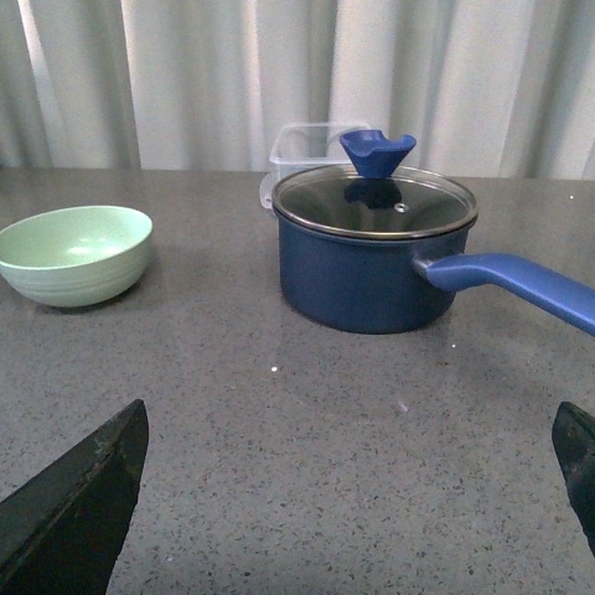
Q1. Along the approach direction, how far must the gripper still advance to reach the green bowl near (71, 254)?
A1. 14.0 in

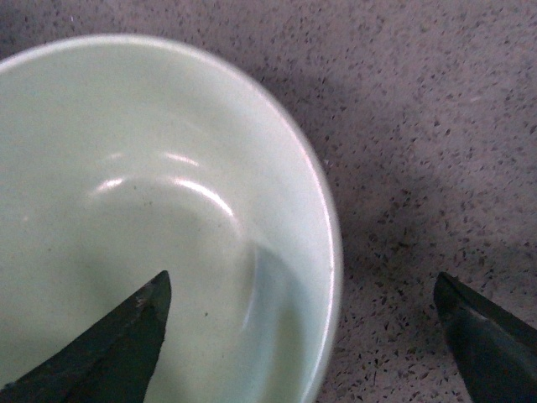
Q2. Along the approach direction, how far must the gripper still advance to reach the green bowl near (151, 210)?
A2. 1.6 in

